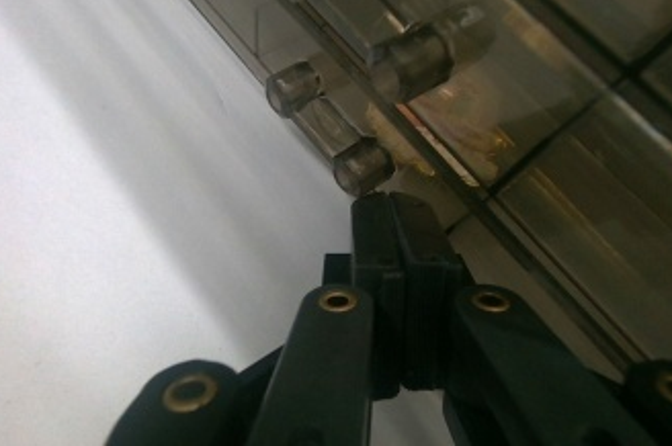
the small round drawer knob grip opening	0.012 m
